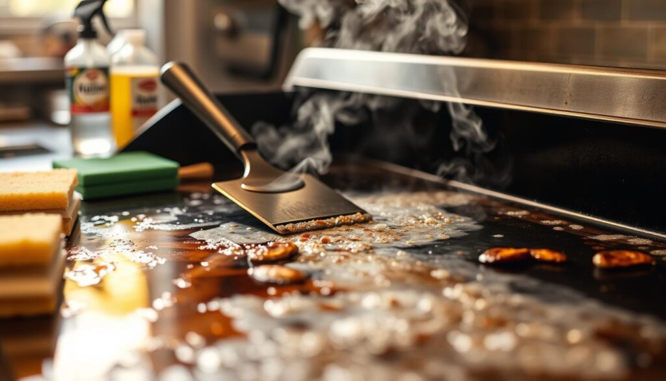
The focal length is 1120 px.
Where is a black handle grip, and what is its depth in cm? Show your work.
Pixel: (205, 106)
Endpoints: (164, 64), (247, 148)
Size in pixels = sqrt((247 - 164)^2 + (148 - 64)^2) = 118 px
Actual size: about 11.8 cm
Distance = focal length * actual size / size in pixels = 1120 * 11.8 / 118 = 112.0 cm
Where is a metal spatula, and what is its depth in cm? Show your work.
Pixel: (261, 176)
Endpoints: (161, 74), (329, 226)
Size in pixels = sqrt((329 - 161)^2 + (226 - 74)^2) = 227 px
Actual size: about 21.2 cm
Distance = focal length * actual size / size in pixels = 1120 * 21.2 / 227 = 104.6 cm
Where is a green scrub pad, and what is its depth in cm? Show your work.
Pixel: (121, 169)
Endpoints: (53, 167), (177, 168)
Size in pixels = sqrt((177 - 53)^2 + (168 - 167)^2) = 124 px
Actual size: about 12.5 cm
Distance = focal length * actual size / size in pixels = 1120 * 12.5 / 124 = 112.9 cm
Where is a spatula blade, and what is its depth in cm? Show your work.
Pixel: (291, 203)
Endpoints: (213, 186), (365, 213)
Size in pixels = sqrt((365 - 213)^2 + (213 - 186)^2) = 154 px
Actual size: about 14.2 cm
Distance = focal length * actual size / size in pixels = 1120 * 14.2 / 154 = 103.3 cm
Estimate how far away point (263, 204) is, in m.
1.014
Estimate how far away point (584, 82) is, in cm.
98.9
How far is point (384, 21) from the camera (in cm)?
131.1
